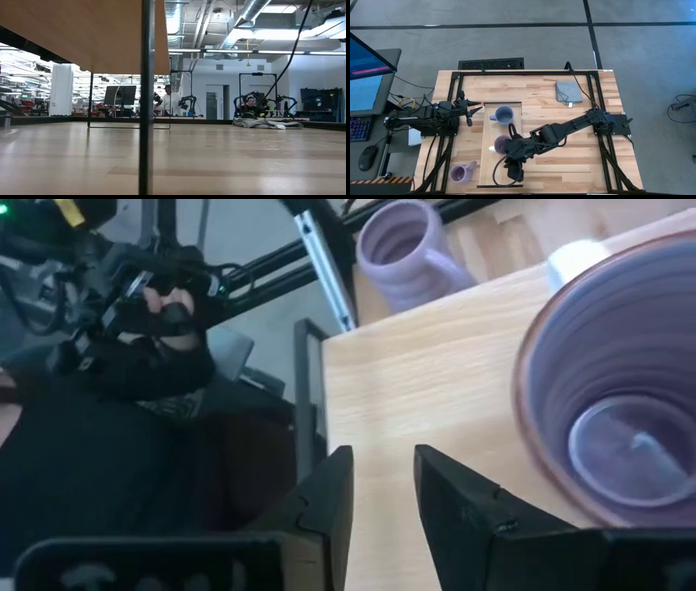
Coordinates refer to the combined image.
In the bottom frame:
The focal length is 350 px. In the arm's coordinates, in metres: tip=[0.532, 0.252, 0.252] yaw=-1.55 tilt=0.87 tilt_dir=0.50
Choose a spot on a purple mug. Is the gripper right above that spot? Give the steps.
Purple mug: at (620, 417)
Going straight down, the gripper lands at: (459, 495)
Error right in the image ≈ 0.081 m
Error up in the image ≈ 0.030 m
Image right, in the arm's axes = (cos(yaw), sin(yaw)) = (cos(-1.55), sin(-1.55)) = (0.021, -1.000)
Image up, in the arm's axes = (-sin(yaw), cos(yaw)) = (1.000, 0.021)
Move = error right · image right + error up · image up = 0.081 · (0.021, -1.000) + 0.030 · (1.000, 0.021) = (0.032, -0.080) m
Goal = tip + move = (0.532, 0.252) + (0.032, -0.080) = (0.564, 0.172) m
Length of the move = √(0.032² + (-0.080)²) = 0.086 m
Lined up (within 0.02 m)? 0.086 ≥ 0.02, so no
